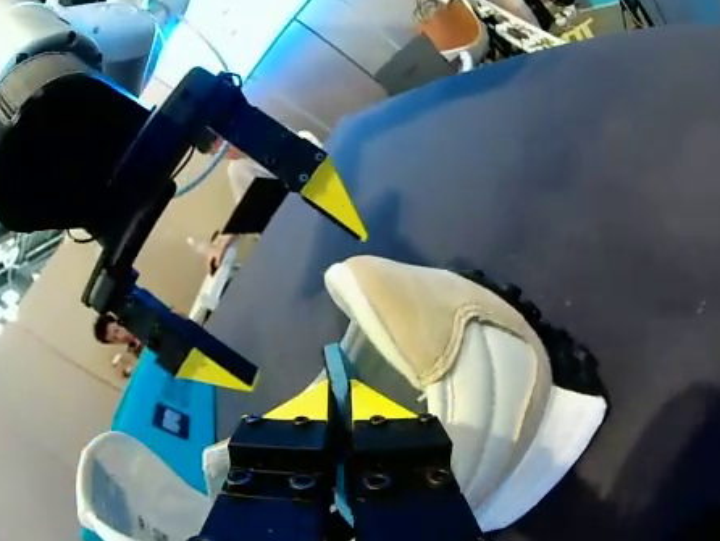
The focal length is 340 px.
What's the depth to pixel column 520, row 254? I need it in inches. Somewhere near 8.0 in.
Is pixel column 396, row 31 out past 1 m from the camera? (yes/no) Yes.
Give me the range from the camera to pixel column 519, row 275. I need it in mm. Pixel column 519, row 275 sits about 196 mm away.
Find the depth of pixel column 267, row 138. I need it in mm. Approximately 138 mm.
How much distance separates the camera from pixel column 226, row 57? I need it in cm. Maybe 148.9 cm.
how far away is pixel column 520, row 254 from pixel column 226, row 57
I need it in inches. About 75.1 in, straight-line.
